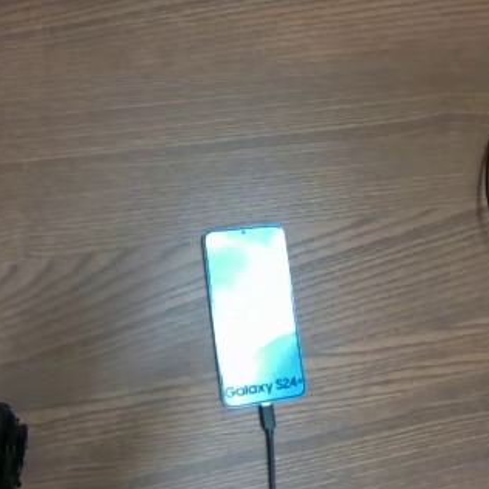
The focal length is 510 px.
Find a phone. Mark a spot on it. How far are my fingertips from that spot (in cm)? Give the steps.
Where the fingertips would meet: at (261, 432), depth ~ 9.5 cm
Phone: at (249, 276), depth ~ 45.9 cm
Forward = object depth - fingertip depth = 45.9 - 9.5 = 36.4 cm
Right of the fingertips ~ -1.4 cm
Down from the fingertips ~ -1.4 cm
Straight-line distance = sqrt(forward**2 + right**2 + down**2) = sqrt(36.4**2 + (-1.4)**2 + (-1.4)**2) = 36.5 cm
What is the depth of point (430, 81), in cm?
54.9
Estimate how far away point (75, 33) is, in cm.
47.4
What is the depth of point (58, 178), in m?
0.446
